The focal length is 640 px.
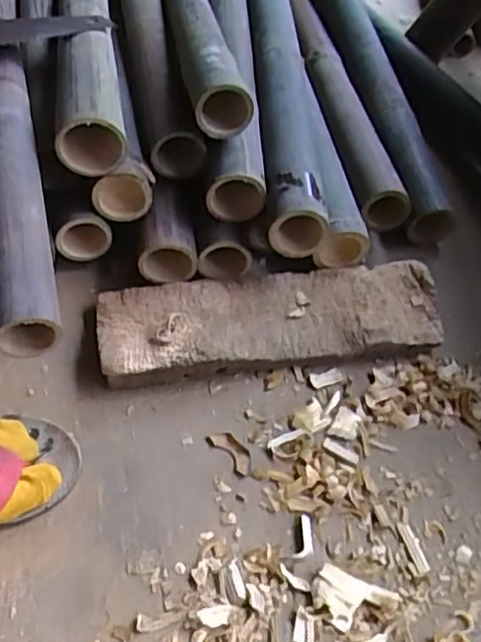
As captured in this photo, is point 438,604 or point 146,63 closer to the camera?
point 438,604

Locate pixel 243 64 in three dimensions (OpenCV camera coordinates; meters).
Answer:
(0.004, -0.286, 0.706)

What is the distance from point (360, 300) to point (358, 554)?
0.770 ft

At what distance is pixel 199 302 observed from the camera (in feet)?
2.008

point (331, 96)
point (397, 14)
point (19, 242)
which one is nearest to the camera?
point (19, 242)

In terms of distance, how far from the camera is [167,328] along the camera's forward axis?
1.946 feet

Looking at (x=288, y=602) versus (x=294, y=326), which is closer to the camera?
(x=288, y=602)

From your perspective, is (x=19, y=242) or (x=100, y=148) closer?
(x=19, y=242)

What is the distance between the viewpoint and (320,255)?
657mm

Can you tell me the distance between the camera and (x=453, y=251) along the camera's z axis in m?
0.728

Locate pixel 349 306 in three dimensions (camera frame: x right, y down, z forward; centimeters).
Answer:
(10.7, -1.5, 63.0)

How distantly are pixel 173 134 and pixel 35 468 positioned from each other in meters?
0.329

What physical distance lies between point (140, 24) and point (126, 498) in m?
0.515

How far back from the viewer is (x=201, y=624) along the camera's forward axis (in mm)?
493

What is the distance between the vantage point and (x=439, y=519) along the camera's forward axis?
55.9 cm

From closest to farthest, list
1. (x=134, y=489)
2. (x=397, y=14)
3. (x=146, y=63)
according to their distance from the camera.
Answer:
(x=134, y=489)
(x=146, y=63)
(x=397, y=14)

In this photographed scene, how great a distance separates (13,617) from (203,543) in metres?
0.153

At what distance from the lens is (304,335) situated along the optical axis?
62.4cm

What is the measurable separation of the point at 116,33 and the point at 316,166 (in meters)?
0.281

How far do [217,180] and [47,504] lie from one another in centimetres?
32.0

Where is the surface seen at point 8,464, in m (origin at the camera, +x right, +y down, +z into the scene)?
(-0.186, 0.115, 0.511)

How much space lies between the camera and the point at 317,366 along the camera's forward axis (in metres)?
0.627

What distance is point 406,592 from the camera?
20.53 inches
